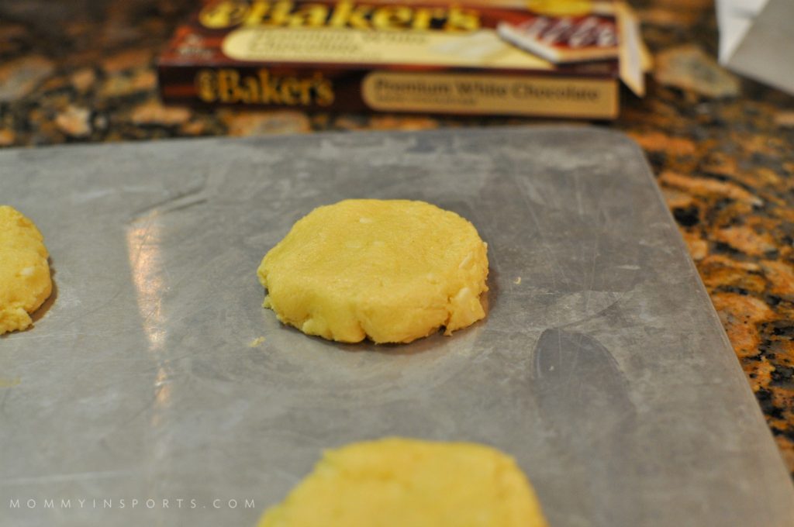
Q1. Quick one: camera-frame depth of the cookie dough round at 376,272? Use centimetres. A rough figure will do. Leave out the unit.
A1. 35

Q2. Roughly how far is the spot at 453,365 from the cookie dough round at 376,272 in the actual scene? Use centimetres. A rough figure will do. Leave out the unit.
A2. 4

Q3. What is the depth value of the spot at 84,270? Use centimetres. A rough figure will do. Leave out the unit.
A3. 37

